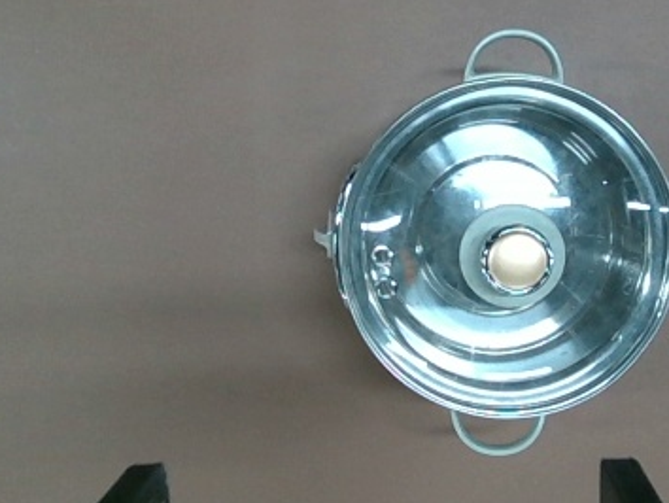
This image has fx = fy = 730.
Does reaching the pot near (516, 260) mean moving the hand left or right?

Right

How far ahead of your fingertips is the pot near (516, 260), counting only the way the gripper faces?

0.310 metres

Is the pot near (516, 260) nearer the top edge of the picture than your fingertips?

Yes

